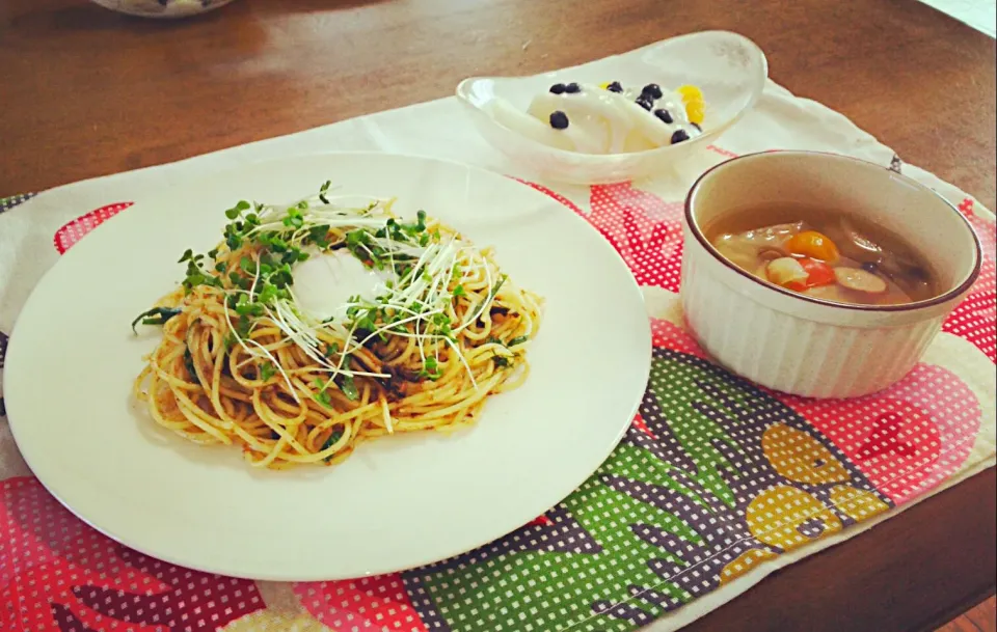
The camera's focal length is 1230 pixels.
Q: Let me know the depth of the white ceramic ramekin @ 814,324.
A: The white ceramic ramekin @ 814,324 sits about 479 millimeters away.
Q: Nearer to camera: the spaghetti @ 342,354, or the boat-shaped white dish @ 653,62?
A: Should be the spaghetti.
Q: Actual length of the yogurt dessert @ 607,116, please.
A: Probably 108 millimeters.
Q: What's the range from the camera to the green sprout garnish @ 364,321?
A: 503 millimeters, roughly.
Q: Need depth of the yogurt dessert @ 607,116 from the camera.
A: About 622 millimeters.
